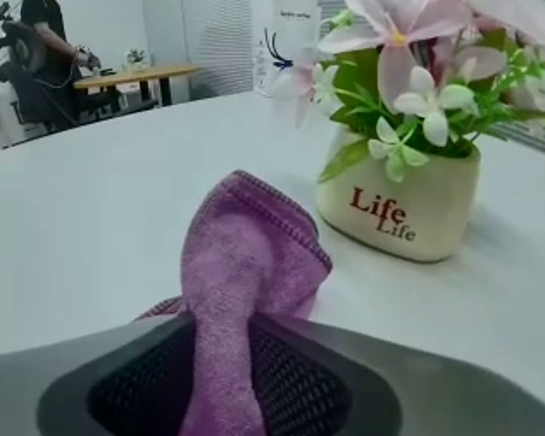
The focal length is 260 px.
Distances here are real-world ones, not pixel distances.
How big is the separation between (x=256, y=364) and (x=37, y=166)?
41.5 centimetres

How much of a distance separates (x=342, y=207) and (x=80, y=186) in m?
0.277

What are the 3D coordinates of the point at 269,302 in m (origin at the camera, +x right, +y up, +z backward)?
(-0.001, -0.040, -0.123)

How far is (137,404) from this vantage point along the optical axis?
0.065 meters

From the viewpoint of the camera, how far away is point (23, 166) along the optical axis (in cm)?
29.0

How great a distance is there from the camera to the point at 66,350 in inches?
2.30

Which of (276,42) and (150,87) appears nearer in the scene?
(276,42)

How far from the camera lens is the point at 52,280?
14.3 centimetres

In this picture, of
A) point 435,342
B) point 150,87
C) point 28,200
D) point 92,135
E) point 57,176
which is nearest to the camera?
point 435,342

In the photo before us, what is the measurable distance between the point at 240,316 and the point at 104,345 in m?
0.058

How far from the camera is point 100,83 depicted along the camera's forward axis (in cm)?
124.2

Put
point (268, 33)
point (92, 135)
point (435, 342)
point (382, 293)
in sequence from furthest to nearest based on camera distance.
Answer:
point (268, 33)
point (92, 135)
point (382, 293)
point (435, 342)

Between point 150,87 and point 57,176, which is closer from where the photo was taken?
point 57,176

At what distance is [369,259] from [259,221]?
101mm

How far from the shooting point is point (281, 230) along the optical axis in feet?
0.437

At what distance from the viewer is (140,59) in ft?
4.982

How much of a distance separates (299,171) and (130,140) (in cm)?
28.3

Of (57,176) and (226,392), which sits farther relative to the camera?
(57,176)

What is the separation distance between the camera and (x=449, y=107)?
9.3 centimetres

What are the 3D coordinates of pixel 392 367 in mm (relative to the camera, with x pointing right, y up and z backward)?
(35, -42, -68)

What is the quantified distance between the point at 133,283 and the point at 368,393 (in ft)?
0.492

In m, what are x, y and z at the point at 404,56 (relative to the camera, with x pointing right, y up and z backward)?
(0.067, 0.076, -0.110)

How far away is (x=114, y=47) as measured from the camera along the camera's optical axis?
2.264m
